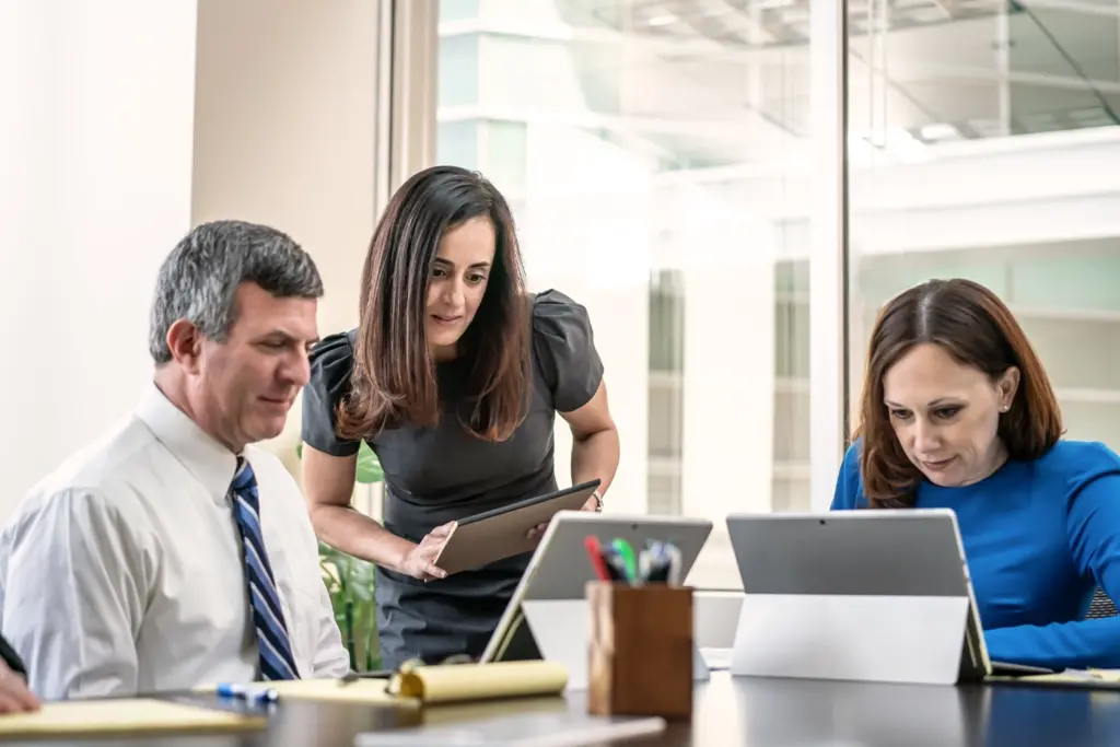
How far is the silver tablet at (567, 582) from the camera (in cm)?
276.2
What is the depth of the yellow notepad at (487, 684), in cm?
256.8
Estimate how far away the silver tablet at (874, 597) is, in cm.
288.1
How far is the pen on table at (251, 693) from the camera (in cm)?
258.5
